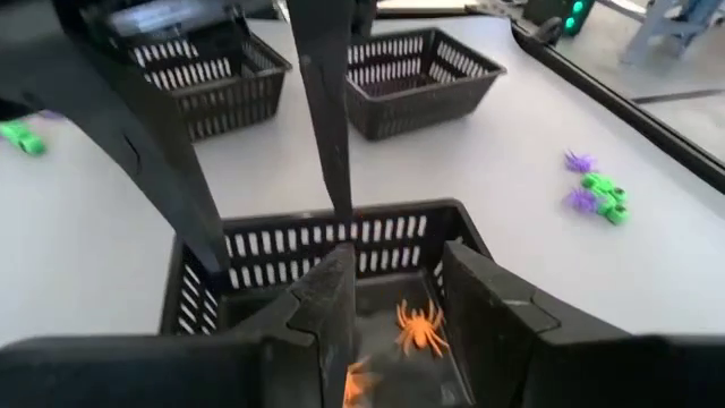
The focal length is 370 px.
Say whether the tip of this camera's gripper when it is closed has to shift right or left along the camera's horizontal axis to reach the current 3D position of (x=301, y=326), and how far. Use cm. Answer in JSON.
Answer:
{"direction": "left", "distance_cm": 2.0}

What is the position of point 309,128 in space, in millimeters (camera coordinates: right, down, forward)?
(-47, -68, 337)

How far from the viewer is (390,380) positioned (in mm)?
188

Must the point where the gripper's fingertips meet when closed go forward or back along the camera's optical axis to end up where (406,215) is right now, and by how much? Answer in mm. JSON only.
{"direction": "forward", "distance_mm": 98}

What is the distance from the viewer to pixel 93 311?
0.657ft

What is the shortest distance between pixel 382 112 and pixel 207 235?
0.698ft

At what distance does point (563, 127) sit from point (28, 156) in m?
0.479

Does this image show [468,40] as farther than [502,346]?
Yes

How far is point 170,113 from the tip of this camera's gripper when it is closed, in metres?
0.085

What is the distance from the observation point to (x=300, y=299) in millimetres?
70

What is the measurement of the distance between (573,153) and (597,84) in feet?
0.464

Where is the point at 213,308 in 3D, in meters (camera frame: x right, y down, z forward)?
(-0.079, 0.057, 0.197)

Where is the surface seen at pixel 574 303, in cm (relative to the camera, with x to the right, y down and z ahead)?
(13.7, 6.4, 23.4)

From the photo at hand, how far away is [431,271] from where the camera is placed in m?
0.230

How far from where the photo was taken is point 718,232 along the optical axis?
289 mm

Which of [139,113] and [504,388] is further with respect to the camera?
[139,113]

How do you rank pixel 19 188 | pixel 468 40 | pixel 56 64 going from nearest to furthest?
1. pixel 56 64
2. pixel 19 188
3. pixel 468 40

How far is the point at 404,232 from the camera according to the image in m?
0.214

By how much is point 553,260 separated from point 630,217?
0.314ft

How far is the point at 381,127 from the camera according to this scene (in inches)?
12.49

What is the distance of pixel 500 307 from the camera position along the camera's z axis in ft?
0.232

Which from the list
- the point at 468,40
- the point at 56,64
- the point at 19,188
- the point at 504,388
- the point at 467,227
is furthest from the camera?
the point at 468,40

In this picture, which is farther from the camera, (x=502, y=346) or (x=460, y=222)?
(x=460, y=222)

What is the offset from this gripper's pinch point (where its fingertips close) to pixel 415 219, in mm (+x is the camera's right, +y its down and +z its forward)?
(21, -9, 102)

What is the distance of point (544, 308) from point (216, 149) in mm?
291

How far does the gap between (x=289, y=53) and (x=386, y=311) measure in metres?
0.338

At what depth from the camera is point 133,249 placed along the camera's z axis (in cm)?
23.0
